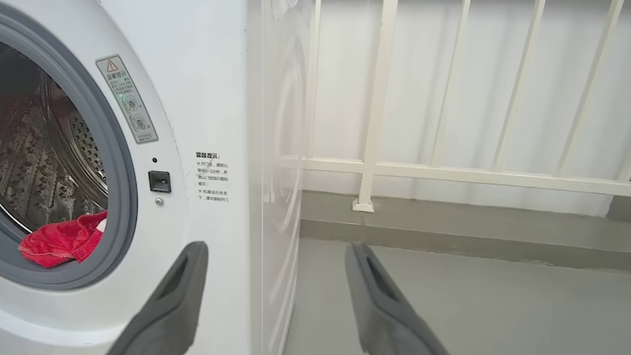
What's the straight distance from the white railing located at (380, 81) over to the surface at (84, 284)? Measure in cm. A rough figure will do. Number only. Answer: 103
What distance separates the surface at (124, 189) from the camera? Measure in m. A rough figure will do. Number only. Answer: 0.34
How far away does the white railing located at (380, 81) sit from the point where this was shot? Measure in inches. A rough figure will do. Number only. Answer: 47
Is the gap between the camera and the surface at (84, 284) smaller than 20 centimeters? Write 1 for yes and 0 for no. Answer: 0
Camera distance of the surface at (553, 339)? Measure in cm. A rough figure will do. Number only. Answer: 85
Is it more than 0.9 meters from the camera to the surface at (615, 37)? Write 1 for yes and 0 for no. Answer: 1
